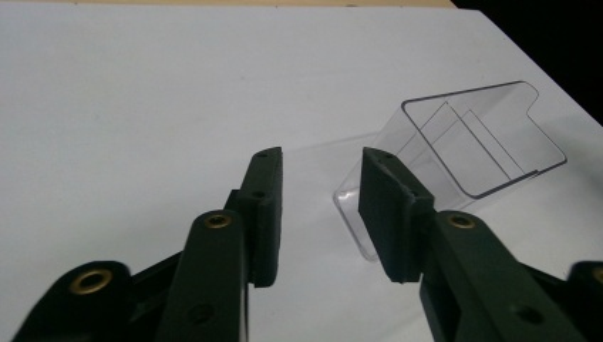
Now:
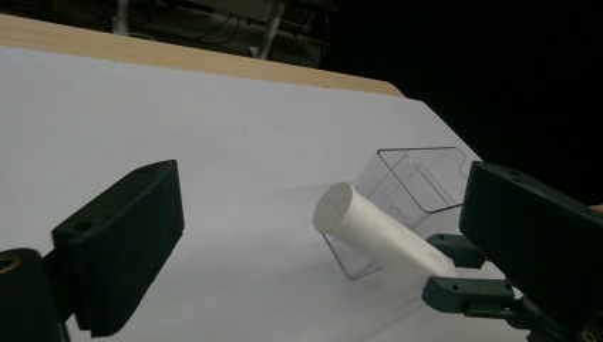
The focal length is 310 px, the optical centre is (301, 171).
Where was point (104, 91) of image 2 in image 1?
[65, 46]
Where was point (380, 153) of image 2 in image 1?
[405, 106]
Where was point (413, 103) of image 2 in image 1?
[466, 14]
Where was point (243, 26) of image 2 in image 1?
out of view
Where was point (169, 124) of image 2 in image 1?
[147, 80]
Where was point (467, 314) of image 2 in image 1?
moved
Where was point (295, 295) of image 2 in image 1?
[298, 287]
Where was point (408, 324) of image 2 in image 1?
hidden
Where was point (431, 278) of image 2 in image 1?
moved
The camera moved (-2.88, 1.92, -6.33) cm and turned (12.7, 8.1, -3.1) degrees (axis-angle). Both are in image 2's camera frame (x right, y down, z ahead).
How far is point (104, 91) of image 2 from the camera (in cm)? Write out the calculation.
Same point in image 1: (65, 46)
Lens distortion: small
Corrected for the turn = (65, 46) rotated by (-12.7, -8.1, 3.1) degrees = (14, 96)
Shift in x = 14 − 104 = -90 px
Pixels from centre = 14 − 301 = -287 px
Depth = (focal length × move right − pixels from centre × move ahead) ÷ shift = (310 × (-2.88) − (-287) × (-6.33)) ÷ (-90) = (-892.8 − 1816.71) ÷ (-90) = -2709.51 ÷ (-90) = 30.1 cm
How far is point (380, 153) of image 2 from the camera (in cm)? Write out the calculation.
Same point in image 1: (405, 106)
Lens distortion: small
Corrected for the turn = (405, 106) rotated by (-12.7, -8.1, 3.1) degrees = (358, 181)
Shift in y = 181 − 153 = 28 px
Pixels from centre = 181 − 171 = 10 px
Depth = (focal length × move down − pixels from centre × move ahead) ÷ shift = (310 × 1.92 − 10 × (-6.33)) ÷ 28 = (595.2 − (-63.3)) ÷ 28 = 658.5 ÷ 28 = 23.5 cm
